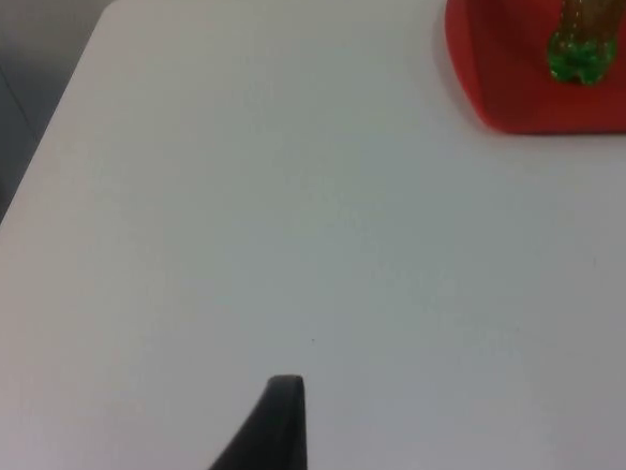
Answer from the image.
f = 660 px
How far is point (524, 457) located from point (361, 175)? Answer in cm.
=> 25.8 centimeters
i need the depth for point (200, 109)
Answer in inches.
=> 24.5 inches
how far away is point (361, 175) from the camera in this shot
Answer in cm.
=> 55.3 centimeters
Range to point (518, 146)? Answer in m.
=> 0.564 meters
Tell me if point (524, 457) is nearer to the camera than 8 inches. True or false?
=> False
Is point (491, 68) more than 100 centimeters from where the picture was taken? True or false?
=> False
